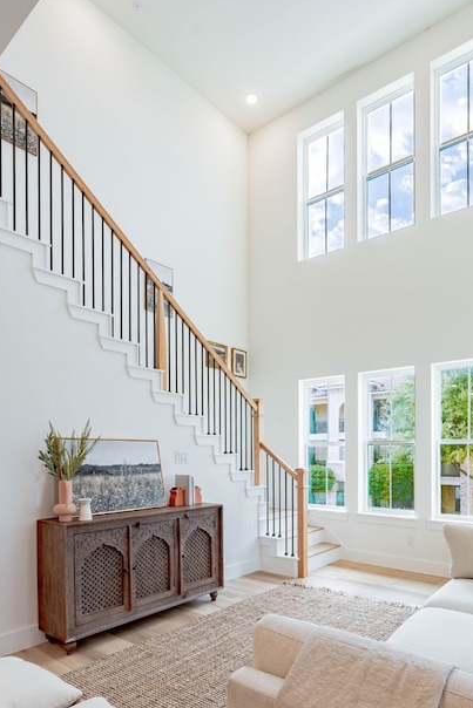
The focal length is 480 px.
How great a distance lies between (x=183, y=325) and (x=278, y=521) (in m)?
2.60

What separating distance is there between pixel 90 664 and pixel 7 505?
1200mm

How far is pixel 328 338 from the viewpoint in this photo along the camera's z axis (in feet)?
21.0

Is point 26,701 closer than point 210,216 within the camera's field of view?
Yes

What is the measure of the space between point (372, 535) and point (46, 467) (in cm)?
380

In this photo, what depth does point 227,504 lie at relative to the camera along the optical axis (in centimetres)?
489

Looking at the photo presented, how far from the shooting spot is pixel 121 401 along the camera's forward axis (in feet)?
13.6

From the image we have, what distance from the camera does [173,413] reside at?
4.50m

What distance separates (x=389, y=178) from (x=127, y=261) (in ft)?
11.0

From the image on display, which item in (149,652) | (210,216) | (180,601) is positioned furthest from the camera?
(210,216)

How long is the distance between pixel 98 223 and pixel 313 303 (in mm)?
2859

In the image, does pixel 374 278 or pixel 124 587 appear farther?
pixel 374 278

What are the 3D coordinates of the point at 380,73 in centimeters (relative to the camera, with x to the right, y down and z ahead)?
(180, -337, 641)

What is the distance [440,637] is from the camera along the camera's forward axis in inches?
83.8

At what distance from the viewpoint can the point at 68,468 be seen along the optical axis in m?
3.52

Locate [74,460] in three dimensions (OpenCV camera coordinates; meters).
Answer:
(-1.18, 0.81, 3.57)

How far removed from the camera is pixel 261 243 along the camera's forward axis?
24.8ft

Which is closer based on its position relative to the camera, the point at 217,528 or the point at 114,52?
the point at 217,528

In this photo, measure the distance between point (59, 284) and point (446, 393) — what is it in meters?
4.05

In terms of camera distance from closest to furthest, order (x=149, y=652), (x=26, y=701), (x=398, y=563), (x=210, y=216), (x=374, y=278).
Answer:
(x=26, y=701) < (x=149, y=652) < (x=398, y=563) < (x=374, y=278) < (x=210, y=216)

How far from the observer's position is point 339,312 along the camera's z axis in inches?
249

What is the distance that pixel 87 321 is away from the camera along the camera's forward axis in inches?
158

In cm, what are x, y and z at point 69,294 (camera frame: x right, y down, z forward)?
(-127, -41, 394)
